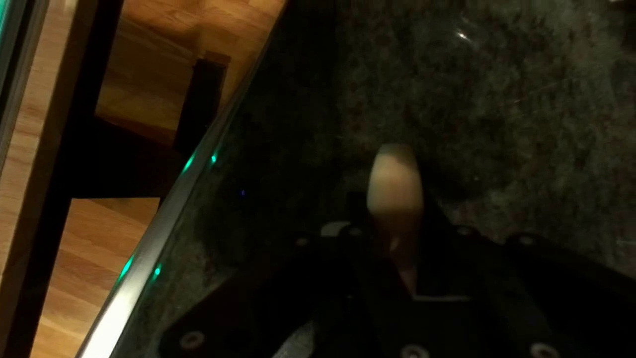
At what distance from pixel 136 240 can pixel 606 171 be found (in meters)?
1.103

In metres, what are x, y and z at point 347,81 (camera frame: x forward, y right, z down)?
(0.182, 0.013, -0.050)

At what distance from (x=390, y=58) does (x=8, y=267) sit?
1.191 ft

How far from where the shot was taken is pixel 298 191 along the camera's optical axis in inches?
7.01

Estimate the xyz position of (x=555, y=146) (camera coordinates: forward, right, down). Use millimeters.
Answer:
(192, 124, -18)

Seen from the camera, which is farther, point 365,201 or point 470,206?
point 470,206

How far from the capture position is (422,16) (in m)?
0.187

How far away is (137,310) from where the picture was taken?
0.174 m

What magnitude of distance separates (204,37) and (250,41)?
131 mm

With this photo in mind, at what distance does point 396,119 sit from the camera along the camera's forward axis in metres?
0.184

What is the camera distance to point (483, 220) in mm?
187

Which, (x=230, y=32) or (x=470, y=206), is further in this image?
(x=230, y=32)

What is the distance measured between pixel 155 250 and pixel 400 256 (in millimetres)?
148

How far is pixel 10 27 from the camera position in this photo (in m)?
0.303

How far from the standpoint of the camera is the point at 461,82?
7.40 inches

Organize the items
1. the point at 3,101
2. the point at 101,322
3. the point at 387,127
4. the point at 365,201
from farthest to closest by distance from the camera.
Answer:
the point at 3,101 → the point at 101,322 → the point at 387,127 → the point at 365,201

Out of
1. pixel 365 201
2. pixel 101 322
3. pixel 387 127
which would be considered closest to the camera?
pixel 365 201

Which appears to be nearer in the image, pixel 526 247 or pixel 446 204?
pixel 526 247

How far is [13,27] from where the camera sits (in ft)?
0.998

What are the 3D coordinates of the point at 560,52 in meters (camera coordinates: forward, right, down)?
(0.195, 0.128, -0.068)

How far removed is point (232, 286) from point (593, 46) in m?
0.222

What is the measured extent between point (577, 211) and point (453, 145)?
7.6cm

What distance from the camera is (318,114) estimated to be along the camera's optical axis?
180 mm
